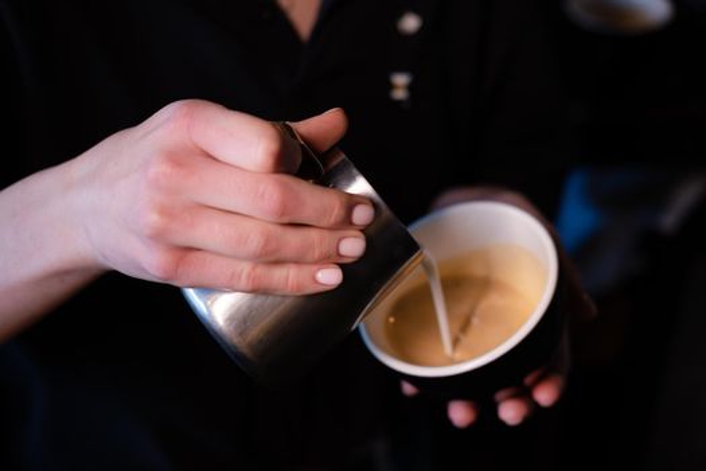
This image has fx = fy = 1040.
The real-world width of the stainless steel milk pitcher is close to 94 millimetres.
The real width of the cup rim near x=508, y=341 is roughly 95 millimetres.
